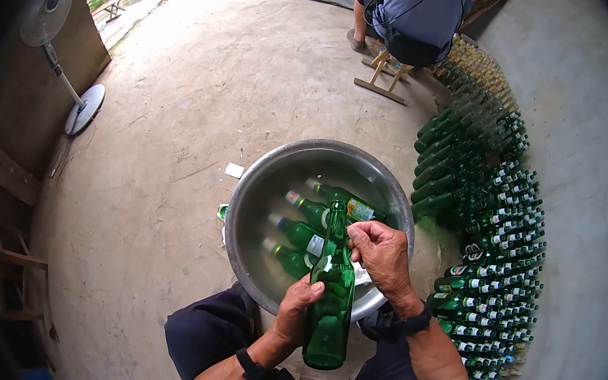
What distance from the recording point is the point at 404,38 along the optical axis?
0.73 m

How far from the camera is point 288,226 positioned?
22.44 inches

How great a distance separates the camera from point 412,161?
3.260 ft

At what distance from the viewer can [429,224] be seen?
88.9cm

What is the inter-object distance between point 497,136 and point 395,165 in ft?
2.48

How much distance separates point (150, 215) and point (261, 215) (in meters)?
0.55

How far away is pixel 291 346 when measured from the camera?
281 millimetres

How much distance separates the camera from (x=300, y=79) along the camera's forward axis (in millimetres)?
1067

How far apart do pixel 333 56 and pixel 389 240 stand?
4.077ft

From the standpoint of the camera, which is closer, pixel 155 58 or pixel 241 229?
pixel 241 229

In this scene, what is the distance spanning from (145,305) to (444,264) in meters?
1.28

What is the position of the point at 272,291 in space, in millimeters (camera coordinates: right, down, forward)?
(-75, 234, 485)

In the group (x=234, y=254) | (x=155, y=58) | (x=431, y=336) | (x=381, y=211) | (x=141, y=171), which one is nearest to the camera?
(x=431, y=336)

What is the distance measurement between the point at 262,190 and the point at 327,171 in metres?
0.19

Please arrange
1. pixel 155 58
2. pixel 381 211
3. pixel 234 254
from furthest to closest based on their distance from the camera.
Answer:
pixel 155 58 → pixel 381 211 → pixel 234 254

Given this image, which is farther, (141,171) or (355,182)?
(141,171)

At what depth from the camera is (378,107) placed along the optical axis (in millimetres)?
1078

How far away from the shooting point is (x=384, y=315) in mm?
302

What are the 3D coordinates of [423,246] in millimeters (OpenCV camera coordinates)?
(514, 242, 862)

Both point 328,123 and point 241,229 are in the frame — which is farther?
point 328,123

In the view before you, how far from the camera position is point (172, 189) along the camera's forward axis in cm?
80.5

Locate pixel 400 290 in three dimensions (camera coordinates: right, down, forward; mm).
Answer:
(130, 136, 265)

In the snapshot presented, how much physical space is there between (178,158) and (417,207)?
102.3 cm
